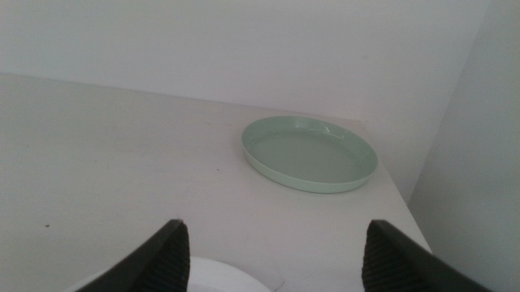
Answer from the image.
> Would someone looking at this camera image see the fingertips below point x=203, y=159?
yes
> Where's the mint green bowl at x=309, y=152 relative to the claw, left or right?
right
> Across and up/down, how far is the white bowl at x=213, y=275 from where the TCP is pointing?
4.5 centimeters left and 13.1 centimeters down
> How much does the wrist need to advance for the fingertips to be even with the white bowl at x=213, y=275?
about 14.2 centimeters
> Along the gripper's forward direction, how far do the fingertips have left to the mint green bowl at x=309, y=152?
about 39.4 centimeters
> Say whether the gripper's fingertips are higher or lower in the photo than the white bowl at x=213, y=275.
higher
